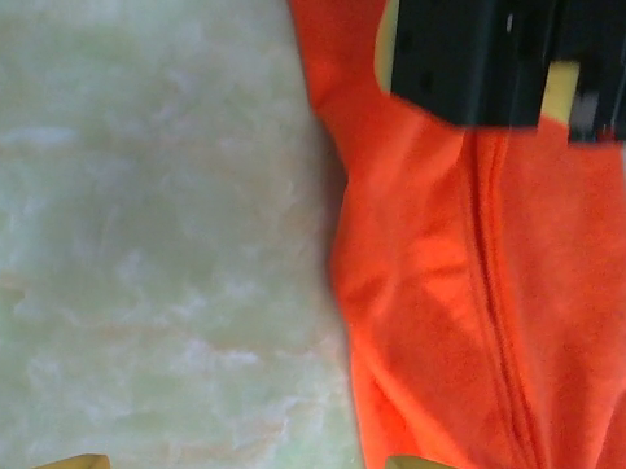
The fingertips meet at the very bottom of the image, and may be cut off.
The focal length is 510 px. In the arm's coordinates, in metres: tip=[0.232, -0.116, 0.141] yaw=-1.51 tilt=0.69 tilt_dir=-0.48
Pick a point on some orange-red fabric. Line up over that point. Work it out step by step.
Orange-red fabric: pixel (482, 254)
Going straight down, the gripper lands at: (129, 381)
Offset right in the picture ~ 0.181 m
Offset up in the picture ~ 0.062 m
Picture right, in the arm's axes = (cos(yaw), sin(yaw)) = (cos(-1.51), sin(-1.51)) = (0.061, -0.998)
Picture up, in the arm's axes = (-sin(yaw), cos(yaw)) = (0.998, 0.061)
Move = offset right * picture right + offset up * picture up = 0.181 * (0.061, -0.998) + 0.062 * (0.998, 0.061) = (0.073, -0.177) m
Goal = tip + move = (0.232, -0.116) + (0.073, -0.177) = (0.305, -0.293) m
Length of the move = sqrt(0.073**2 + (-0.177)**2) = 0.191 m
Already lined up (within 0.02 m)? 0.191 >= 0.02, so no
